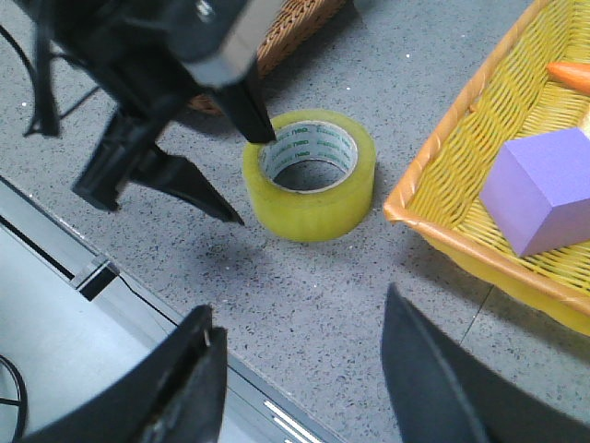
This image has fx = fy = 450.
Operator: what depth is the surface at 291,146 at
Answer in cm. A rough figure will do. Spell it out.
Robot: Forty-one centimetres.
Operator: what depth is the surface at 334,405 at
Answer in cm. A rough figure will do. Spell it out.
Robot: Thirty centimetres.
Operator: what depth is the surface at 107,235 at
Answer in cm. A rough figure will do. Spell it out.
Robot: Forty centimetres.
Operator: what depth is the surface at 267,370 at
Answer in cm. A rough figure will do. Spell it out.
Robot: Thirty-two centimetres.
Operator: what depth is the surface at 96,34 at
Answer in cm. A rough figure will do. Spell it out.
Robot: Twenty-one centimetres.
